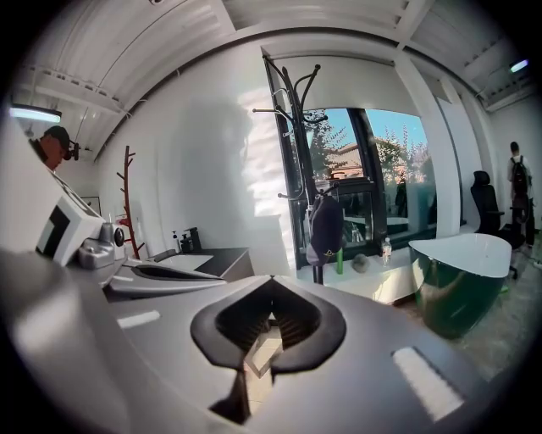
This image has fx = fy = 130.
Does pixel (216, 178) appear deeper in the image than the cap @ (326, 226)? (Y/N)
Y.

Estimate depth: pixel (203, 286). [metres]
It's roughly 0.088 m from the lens.

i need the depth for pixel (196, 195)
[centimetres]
Its depth is about 84.4 cm.

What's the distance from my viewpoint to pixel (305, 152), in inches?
18.6 in.

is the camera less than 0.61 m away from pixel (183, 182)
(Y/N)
N.

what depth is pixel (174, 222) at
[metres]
0.903 m.

